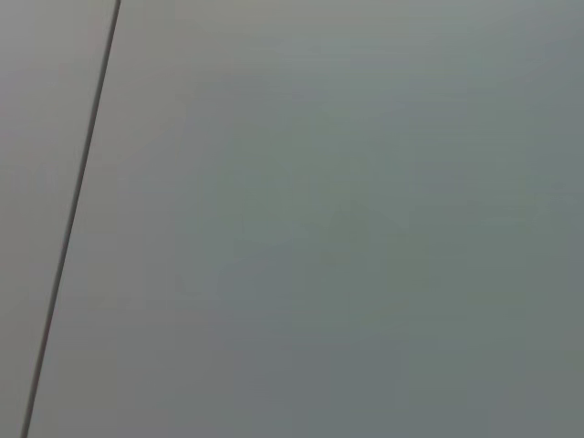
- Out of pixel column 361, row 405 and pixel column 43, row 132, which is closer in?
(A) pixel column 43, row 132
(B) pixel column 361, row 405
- (B) pixel column 361, row 405
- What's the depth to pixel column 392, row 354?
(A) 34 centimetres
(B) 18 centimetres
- (A) 34 centimetres
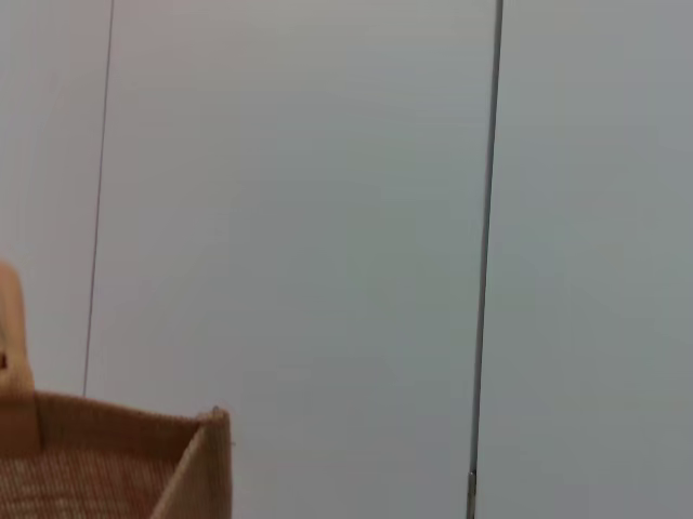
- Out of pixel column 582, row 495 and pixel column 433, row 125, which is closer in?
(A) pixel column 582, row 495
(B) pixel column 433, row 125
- (A) pixel column 582, row 495
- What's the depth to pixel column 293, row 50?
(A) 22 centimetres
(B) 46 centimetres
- (B) 46 centimetres
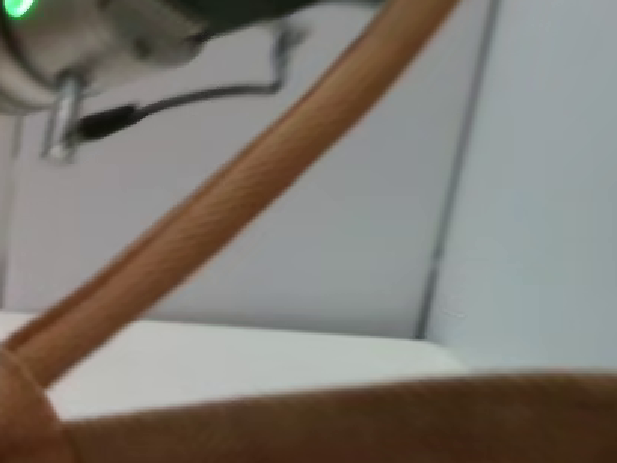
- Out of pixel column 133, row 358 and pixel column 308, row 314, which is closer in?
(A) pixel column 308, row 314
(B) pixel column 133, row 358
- (B) pixel column 133, row 358
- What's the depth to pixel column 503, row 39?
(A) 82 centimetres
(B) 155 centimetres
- (A) 82 centimetres
